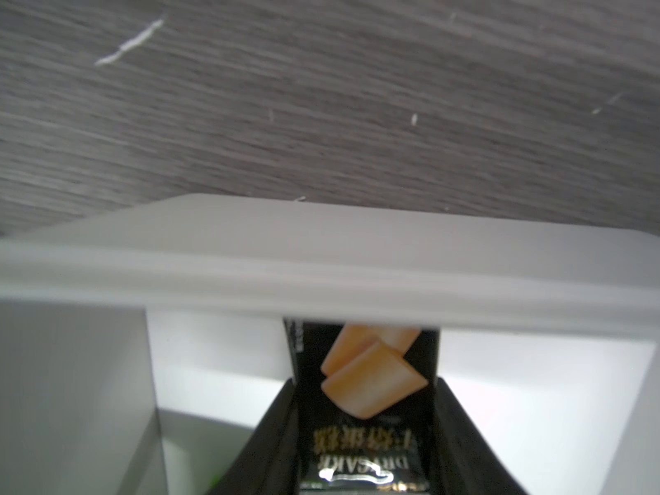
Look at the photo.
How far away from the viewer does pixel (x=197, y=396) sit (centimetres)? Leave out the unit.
10.4

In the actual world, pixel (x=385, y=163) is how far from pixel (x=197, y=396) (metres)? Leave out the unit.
0.100

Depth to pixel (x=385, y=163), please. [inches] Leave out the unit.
3.3

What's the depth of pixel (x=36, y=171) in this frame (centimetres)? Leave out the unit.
9.3

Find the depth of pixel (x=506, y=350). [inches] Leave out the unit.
3.7

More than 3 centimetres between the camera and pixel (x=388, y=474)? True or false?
True

